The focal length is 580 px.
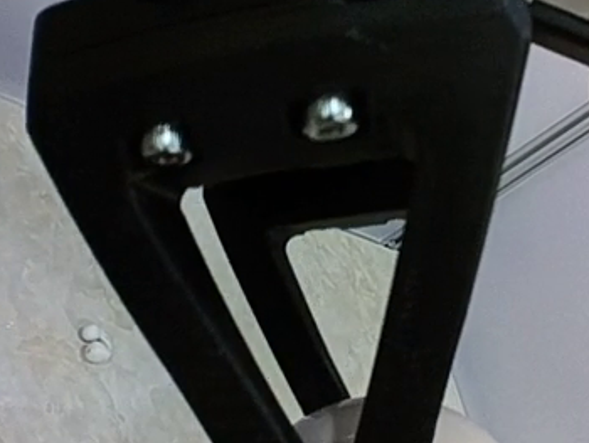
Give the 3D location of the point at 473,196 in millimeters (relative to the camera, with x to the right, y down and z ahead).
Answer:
(20, -3, 62)

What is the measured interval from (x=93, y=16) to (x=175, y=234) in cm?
3.1

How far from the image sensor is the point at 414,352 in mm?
68

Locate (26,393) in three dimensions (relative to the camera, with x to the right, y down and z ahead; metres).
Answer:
(-0.176, 0.109, 0.336)

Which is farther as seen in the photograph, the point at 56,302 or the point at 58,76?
the point at 56,302

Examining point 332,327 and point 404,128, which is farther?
point 332,327

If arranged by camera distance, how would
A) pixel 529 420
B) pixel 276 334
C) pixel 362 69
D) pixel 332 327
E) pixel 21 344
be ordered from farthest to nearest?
pixel 529 420 → pixel 332 327 → pixel 21 344 → pixel 276 334 → pixel 362 69

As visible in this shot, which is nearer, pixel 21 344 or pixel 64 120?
pixel 64 120

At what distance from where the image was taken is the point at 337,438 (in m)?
0.092

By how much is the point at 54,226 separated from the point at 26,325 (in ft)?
0.294

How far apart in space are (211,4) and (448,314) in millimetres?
46

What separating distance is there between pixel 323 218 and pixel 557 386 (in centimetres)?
63.5

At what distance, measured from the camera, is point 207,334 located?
0.073 m

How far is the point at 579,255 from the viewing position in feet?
2.182

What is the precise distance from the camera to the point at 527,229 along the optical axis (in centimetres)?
73.1

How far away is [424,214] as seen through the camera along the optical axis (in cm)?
6.4

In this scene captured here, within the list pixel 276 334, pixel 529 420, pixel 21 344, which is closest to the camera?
pixel 276 334

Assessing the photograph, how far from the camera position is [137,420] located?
38.4cm

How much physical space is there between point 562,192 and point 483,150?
72.9 cm

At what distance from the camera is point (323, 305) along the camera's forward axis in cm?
61.1

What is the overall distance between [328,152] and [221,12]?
0.069 ft

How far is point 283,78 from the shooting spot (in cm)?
6.3

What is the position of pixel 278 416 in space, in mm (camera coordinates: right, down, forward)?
(-3, 26, 75)
